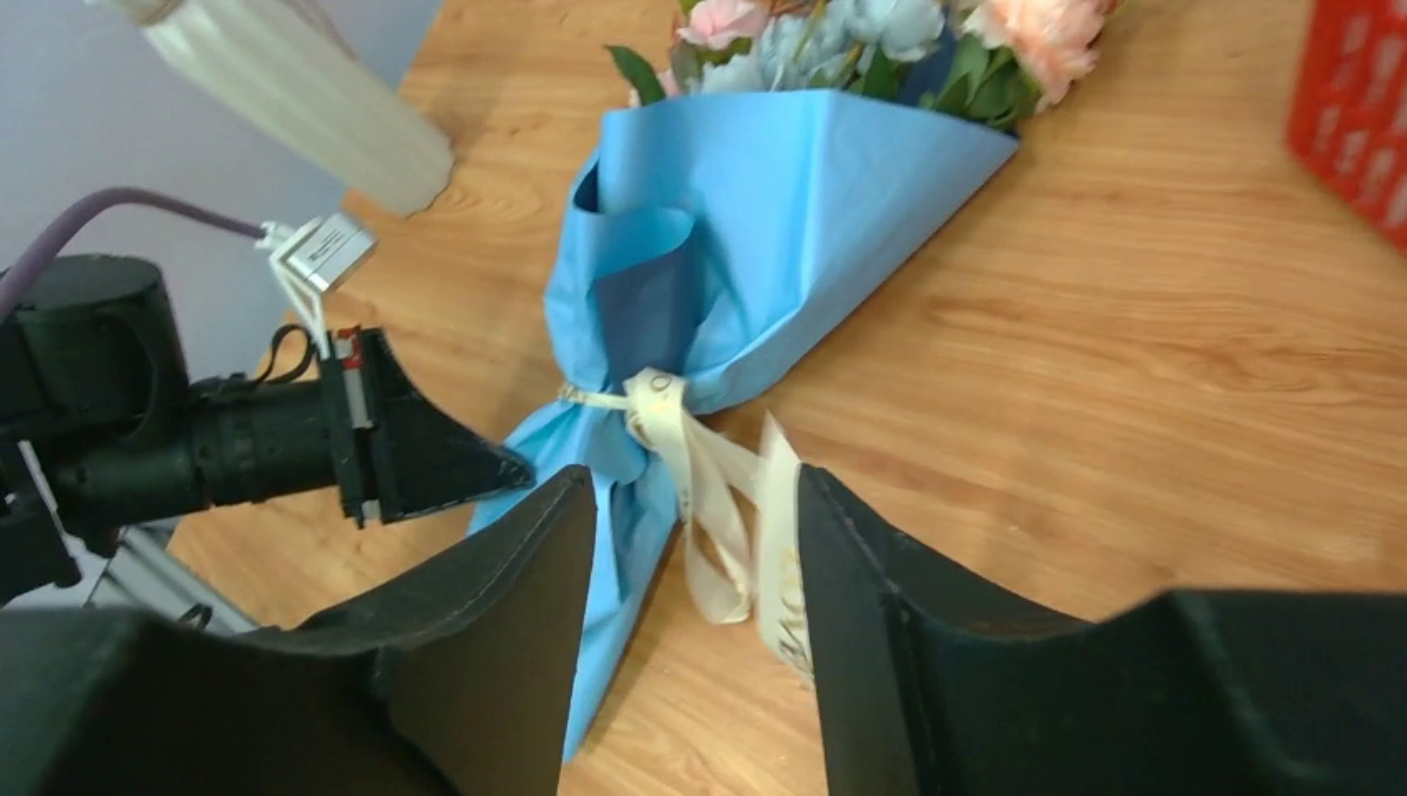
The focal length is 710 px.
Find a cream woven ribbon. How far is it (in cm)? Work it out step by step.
Pixel: (749, 572)
Opposite edges: (684, 534), (798, 461)
Apparent size = √((798 - 684)² + (534 - 461)²) = 135 px
Actual size ≈ 7.5 cm
Depth = focal length · actual size / apparent size = 710 · 7.5 / 135 = 39.4 cm
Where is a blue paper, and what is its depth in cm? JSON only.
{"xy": [759, 199], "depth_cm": 36.1}
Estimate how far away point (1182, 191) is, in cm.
35.9
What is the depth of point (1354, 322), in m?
0.313
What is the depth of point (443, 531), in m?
0.491
